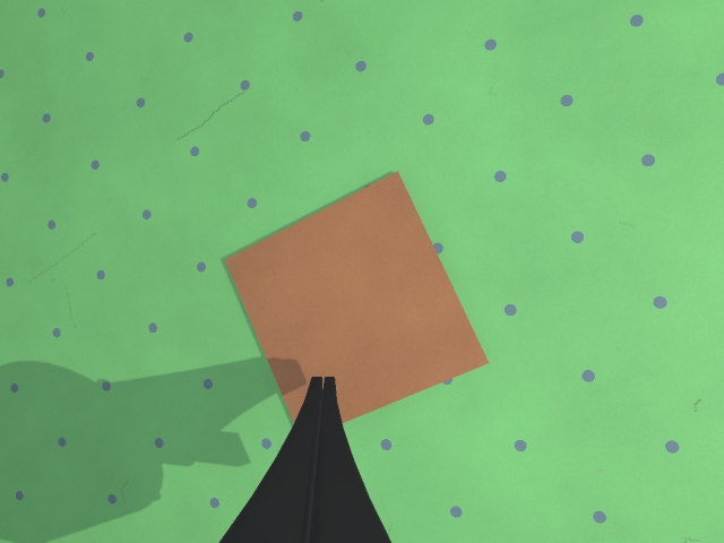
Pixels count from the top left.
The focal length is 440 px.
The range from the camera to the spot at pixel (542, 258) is 15.9 centimeters.
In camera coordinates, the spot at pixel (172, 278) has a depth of 18.9 centimeters.
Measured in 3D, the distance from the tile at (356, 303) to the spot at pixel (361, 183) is 4.7 centimeters.
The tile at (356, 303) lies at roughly 17.0 centimeters from the camera.
